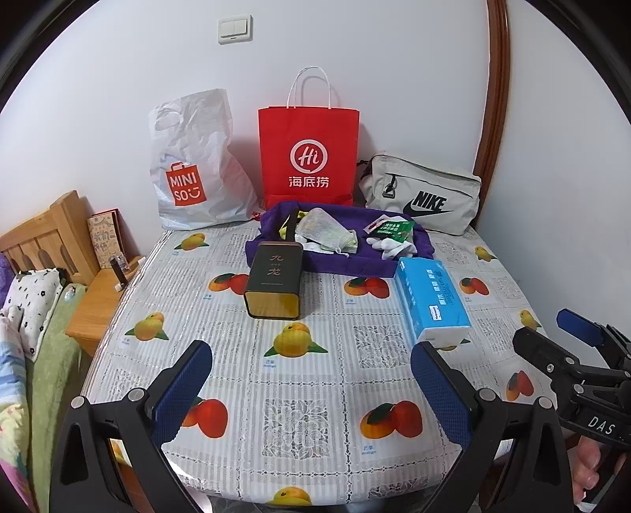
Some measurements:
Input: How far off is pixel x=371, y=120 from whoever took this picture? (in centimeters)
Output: The camera is 56.7 centimeters from pixel x=371, y=120.
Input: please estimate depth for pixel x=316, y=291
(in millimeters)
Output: Close to 418 millimeters.
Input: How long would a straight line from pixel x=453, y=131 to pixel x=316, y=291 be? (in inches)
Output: Around 26.9 inches.
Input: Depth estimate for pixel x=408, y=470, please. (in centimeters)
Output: The camera is 19.9 centimeters from pixel x=408, y=470.
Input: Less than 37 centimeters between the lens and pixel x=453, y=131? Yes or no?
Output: No
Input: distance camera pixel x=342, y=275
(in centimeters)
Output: I'd say 45.0 centimeters.
